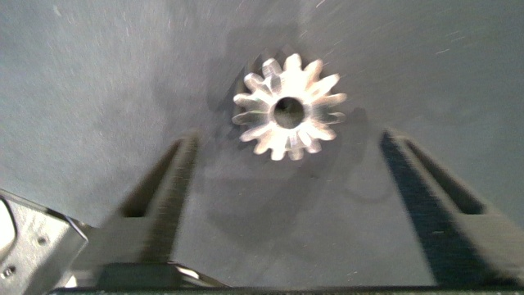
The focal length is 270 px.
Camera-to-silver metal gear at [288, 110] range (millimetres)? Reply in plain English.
Roughly 129 millimeters from the viewpoint.
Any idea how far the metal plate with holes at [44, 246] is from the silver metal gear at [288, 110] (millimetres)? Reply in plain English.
It's about 274 millimeters.
